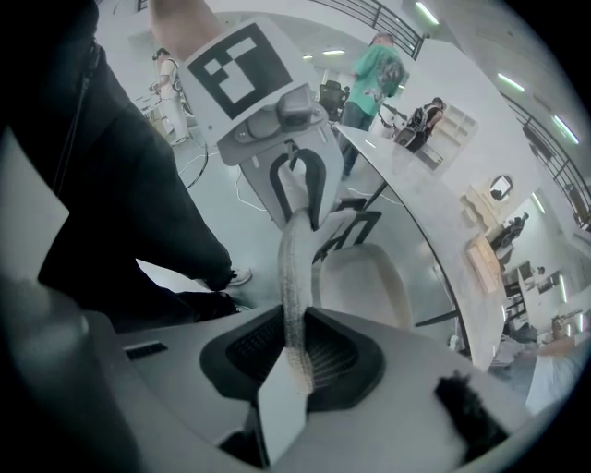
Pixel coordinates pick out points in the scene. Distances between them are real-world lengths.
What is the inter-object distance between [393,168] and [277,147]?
0.53 meters

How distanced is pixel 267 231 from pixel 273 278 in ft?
1.22

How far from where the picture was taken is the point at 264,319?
0.08 metres

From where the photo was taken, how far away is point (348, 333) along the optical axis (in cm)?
6.1

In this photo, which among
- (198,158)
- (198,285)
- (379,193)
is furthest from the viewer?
(198,158)

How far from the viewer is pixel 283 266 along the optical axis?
119 millimetres

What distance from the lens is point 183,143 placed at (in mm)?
1719

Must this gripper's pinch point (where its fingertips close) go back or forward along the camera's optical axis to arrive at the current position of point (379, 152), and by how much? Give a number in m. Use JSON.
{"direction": "forward", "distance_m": 0.395}

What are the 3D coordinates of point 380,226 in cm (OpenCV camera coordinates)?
(91.1, -11.3, 137.3)

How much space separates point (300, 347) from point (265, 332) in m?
0.04

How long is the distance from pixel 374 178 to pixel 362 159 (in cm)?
55.5

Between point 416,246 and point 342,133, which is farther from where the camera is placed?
point 416,246

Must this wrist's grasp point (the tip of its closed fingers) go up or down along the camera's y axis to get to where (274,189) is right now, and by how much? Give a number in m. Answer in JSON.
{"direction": "up", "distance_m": 0.103}

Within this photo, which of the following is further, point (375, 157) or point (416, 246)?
point (416, 246)

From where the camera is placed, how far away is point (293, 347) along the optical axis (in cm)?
9.7

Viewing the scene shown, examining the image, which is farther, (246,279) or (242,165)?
(246,279)

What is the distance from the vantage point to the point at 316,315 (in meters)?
0.09

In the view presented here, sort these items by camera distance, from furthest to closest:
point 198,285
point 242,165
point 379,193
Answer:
point 379,193 > point 198,285 > point 242,165

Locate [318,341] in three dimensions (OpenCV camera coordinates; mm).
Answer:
(15, 73, 83)

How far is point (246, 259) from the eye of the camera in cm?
93.2

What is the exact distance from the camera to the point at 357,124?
3.546ft

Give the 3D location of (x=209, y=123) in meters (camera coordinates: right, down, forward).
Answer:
(-0.072, -0.093, 0.082)

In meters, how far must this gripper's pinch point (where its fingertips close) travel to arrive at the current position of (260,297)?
0.82

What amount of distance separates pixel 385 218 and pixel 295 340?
5.701 feet

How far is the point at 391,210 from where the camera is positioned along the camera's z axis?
1.56 meters

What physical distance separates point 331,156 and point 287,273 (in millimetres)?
121

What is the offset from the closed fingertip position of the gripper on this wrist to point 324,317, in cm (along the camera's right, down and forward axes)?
(2.6, 0.2, -2.0)
